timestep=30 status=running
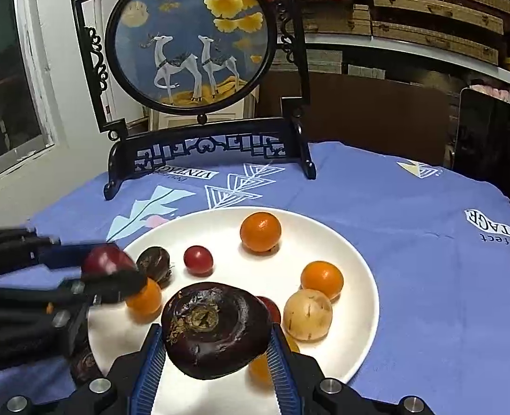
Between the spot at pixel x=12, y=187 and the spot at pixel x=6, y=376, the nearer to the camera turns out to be the spot at pixel x=6, y=376.
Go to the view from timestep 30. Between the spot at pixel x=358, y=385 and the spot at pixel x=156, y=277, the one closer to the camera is the spot at pixel x=358, y=385.
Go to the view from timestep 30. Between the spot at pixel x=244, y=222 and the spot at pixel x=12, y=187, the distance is 125.8 cm.
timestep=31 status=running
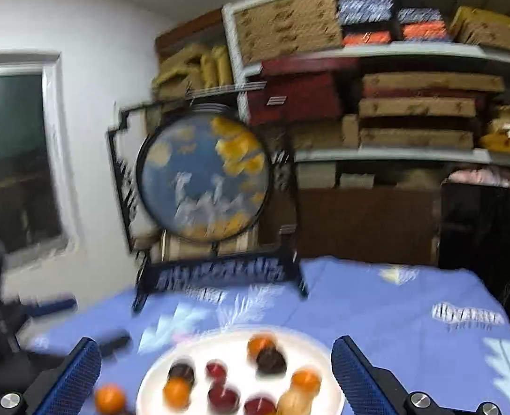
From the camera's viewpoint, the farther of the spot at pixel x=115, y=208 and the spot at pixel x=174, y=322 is the spot at pixel x=115, y=208.
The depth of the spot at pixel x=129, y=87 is 158.3 cm.
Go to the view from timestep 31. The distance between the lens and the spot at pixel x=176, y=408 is 27.7 cm.
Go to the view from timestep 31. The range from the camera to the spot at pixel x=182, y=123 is 60.1 cm.
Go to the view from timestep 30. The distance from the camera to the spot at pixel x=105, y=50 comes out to 43.5 cm.
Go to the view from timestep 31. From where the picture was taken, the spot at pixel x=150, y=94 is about 173.3 cm away.
